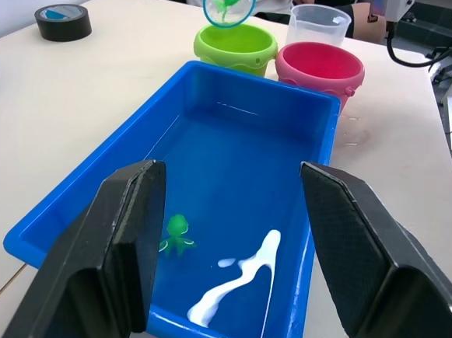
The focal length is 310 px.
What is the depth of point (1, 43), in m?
0.55
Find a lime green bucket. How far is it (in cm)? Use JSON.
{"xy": [234, 43], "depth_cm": 45.2}
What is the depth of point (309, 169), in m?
0.09
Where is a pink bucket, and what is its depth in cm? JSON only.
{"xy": [317, 66], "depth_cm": 41.3}
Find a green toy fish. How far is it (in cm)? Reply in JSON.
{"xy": [176, 228], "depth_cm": 25.0}
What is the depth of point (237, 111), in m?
0.39
